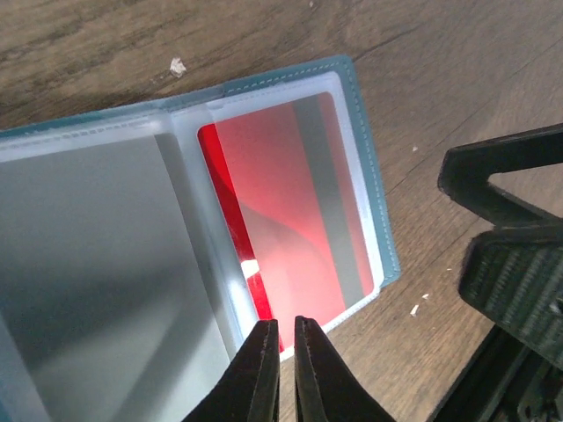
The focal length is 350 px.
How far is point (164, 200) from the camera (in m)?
0.099
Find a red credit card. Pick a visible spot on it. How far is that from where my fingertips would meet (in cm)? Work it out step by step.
Where the fingertips would meet: at (287, 339), depth ≈ 9.5 cm
Red credit card: at (276, 162), depth ≈ 11.8 cm
Ahead = object depth − fingertip depth = 11.8 − 9.5 = 2.3 cm
Right of the fingertips ≈ -0.3 cm
Down from the fingertips ≈ -5.2 cm
Distance = √(ahead² + right² + down²) = √(2.3² + (-0.3)² + (-5.2)²) = 5.7 cm
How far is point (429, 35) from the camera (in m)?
0.171
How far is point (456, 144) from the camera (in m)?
0.191
